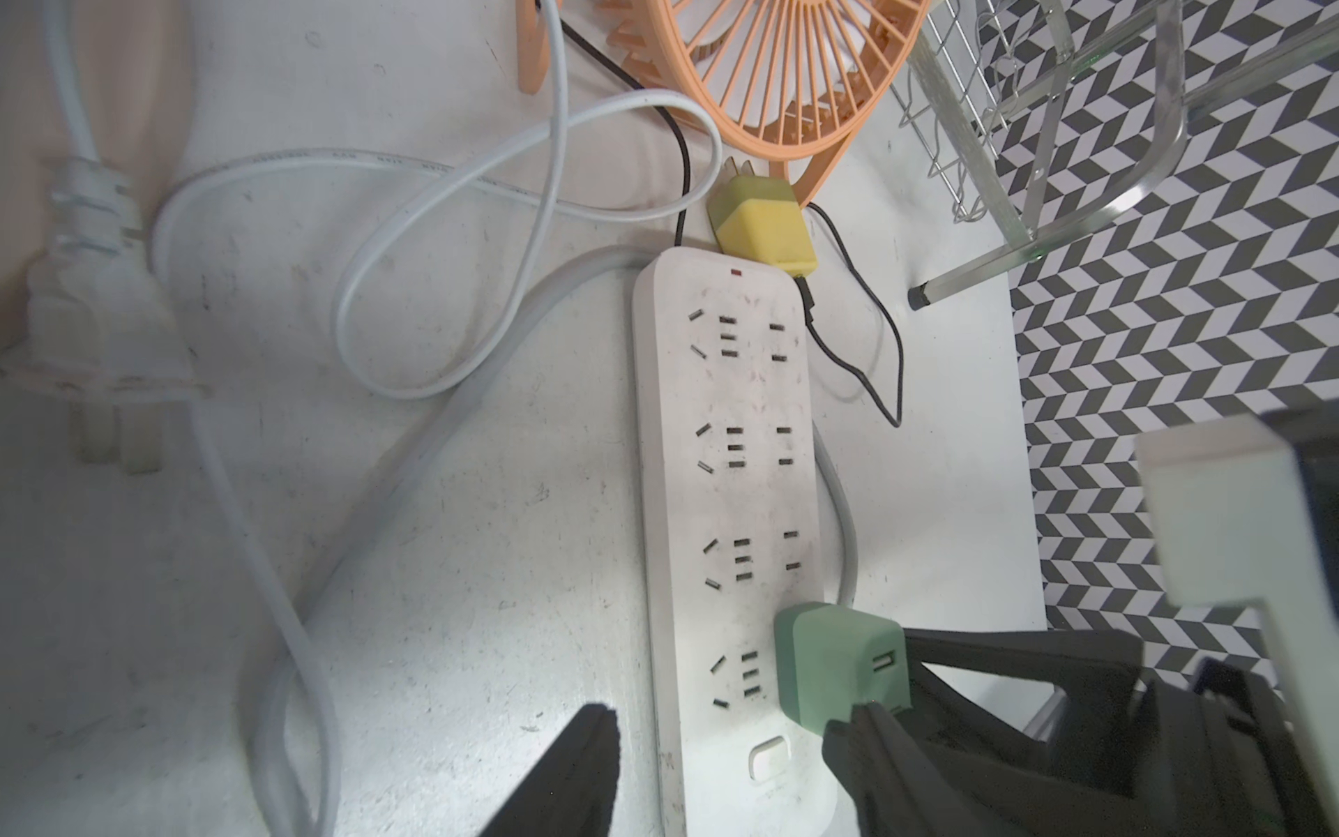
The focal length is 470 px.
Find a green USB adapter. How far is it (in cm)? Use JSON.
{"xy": [833, 659], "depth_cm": 17.1}
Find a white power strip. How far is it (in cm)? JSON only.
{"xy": [725, 448], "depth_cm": 20.0}
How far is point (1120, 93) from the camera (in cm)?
48.3
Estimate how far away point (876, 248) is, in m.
0.375
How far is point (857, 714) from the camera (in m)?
0.084
